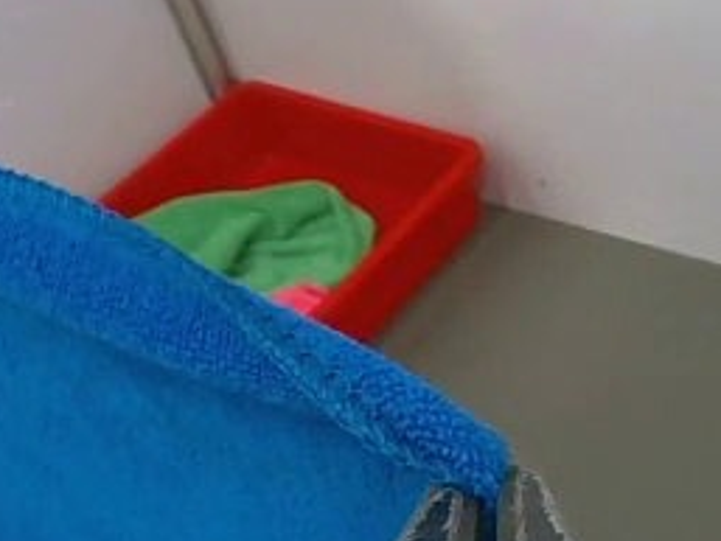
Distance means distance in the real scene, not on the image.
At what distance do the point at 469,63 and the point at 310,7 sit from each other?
160mm

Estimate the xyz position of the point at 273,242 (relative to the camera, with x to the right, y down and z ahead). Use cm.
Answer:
(-7.4, -2.4, 99.4)

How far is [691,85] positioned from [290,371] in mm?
655

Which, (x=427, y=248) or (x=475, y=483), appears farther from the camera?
(x=427, y=248)

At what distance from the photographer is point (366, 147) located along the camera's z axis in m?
1.01

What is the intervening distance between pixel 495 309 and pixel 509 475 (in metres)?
0.76

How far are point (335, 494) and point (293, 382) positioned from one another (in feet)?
0.06

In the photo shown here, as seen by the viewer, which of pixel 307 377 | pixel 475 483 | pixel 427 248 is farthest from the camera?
pixel 427 248

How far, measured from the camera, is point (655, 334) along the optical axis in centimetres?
81.5

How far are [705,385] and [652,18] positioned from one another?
0.26 metres

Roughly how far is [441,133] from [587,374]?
0.26 m

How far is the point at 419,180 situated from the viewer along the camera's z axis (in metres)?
0.98

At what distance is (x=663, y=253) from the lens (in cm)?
87.4

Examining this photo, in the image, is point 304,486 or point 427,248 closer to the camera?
point 304,486

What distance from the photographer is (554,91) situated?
33.20 inches

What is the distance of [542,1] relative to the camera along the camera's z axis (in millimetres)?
790

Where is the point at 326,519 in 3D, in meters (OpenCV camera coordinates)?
(-0.005, 0.038, 0.169)

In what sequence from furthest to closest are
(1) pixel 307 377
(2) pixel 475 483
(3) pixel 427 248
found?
(3) pixel 427 248
(1) pixel 307 377
(2) pixel 475 483

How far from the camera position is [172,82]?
107.2 cm

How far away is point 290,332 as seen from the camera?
161 mm

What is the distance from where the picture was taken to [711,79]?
0.74 metres

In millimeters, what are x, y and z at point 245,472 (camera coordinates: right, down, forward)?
(-18, 32, 177)
